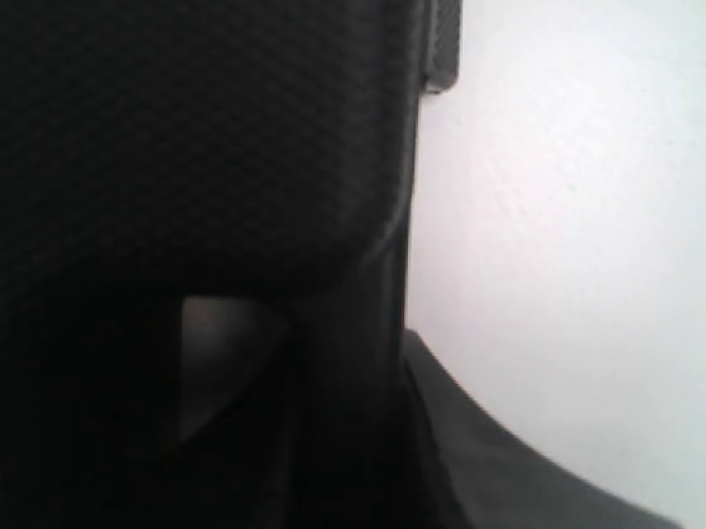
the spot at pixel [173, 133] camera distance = 67 millimetres
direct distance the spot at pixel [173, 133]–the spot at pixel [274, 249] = 17 millimetres
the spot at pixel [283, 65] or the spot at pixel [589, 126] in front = The spot at pixel [283, 65]
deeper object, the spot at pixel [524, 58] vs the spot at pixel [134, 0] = The spot at pixel [524, 58]
